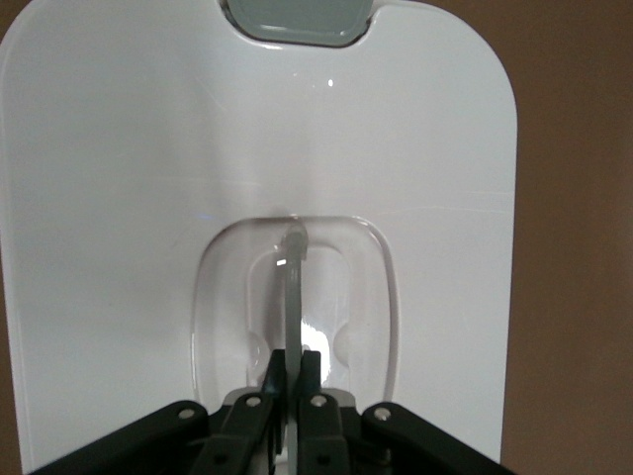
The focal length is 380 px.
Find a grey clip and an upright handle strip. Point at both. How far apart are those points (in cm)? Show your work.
Grey clip: at (297, 20), depth ≈ 17.2 cm
Upright handle strip: at (293, 286), depth ≈ 16.7 cm
Gap in the image plane ≈ 12.0 cm
Depth gap = 17.2 − 16.7 = 0.5 cm
Total distance = √(gap in the image plane² + depth gap²) = √(12.0² + 0.5²) = 12.0 cm
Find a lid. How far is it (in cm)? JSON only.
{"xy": [119, 198], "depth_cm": 16.1}
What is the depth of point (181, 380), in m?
0.177
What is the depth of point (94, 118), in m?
0.156
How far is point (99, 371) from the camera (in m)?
0.164
